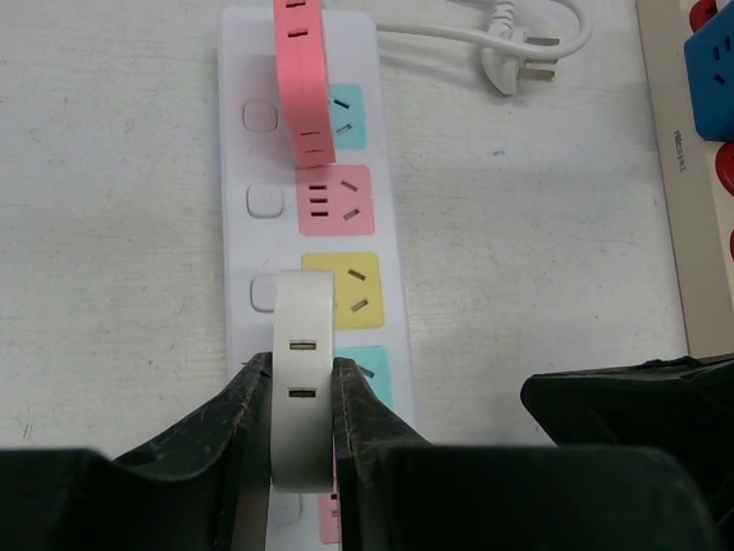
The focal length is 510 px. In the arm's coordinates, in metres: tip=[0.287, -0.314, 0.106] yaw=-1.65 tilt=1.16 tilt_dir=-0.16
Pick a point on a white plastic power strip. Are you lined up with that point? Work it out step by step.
White plastic power strip: pixel (264, 242)
Where the gripper would land if it went straight down: (306, 368)
Error right in the image ≈ -0.011 m
Error up in the image ≈ 0.062 m
Image right, in the arm's axes = (cos(yaw), sin(yaw)) = (cos(-1.65), sin(-1.65)) = (-0.079, -0.997)
Image up, in the arm's axes = (-sin(yaw), cos(yaw)) = (0.997, -0.079)
Move = error right × image right + error up × image up = -0.011 × (-0.079, -0.997) + 0.062 × (0.997, -0.079) = (0.063, 0.006) m
Goal = tip + move = (0.287, -0.314) + (0.063, 0.006) = (0.350, -0.308) m
Distance to move = √(0.063² + 0.006²) = 0.063 m
Lined up (within 0.02 m)? 0.063 ≥ 0.02, so no
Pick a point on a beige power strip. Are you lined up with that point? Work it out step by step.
Beige power strip: pixel (706, 214)
Where the gripper would land if it went straight down: (306, 368)
Error right in the image ≈ 0.217 m
Error up in the image ≈ 0.095 m
Image right, in the arm's axes = (cos(yaw), sin(yaw)) = (cos(-1.65), sin(-1.65)) = (-0.079, -0.997)
Image up, in the arm's axes = (-sin(yaw), cos(yaw)) = (0.997, -0.079)
Move = error right × image right + error up × image up = 0.217 × (-0.079, -0.997) + 0.095 × (0.997, -0.079) = (0.078, -0.224) m
Goal = tip + move = (0.287, -0.314) + (0.078, -0.224) = (0.365, -0.538) m
Distance to move = √(0.078² + (-0.224)²) = 0.237 m
Lined up (within 0.02 m)? 0.237 ≥ 0.02, so no
